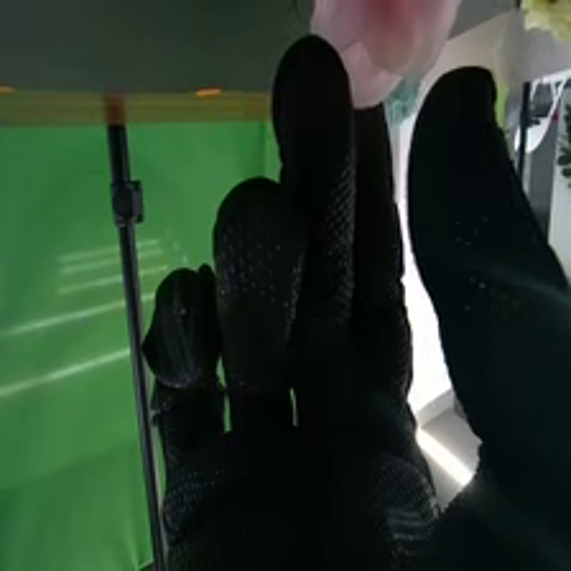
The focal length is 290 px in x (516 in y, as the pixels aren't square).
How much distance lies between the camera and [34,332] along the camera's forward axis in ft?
3.259

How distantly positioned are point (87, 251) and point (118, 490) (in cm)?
55.7

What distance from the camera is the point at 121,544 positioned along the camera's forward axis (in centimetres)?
118.8

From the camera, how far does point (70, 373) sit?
41.47 inches

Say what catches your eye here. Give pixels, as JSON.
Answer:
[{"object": "pink flower", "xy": [386, 39]}]

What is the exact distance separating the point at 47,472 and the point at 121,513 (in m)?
0.274

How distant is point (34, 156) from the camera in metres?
0.951

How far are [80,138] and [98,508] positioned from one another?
80.2 centimetres

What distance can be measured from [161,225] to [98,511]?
69.0cm

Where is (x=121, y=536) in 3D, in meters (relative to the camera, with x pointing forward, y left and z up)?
(1.185, 0.695, -0.592)

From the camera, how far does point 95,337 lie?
1.081 m

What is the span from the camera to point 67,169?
995 millimetres

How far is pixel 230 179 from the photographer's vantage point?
1.238 meters

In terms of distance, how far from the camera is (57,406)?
104.4 centimetres

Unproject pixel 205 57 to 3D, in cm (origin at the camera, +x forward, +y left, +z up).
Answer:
(19.8, 5.7, 8.8)
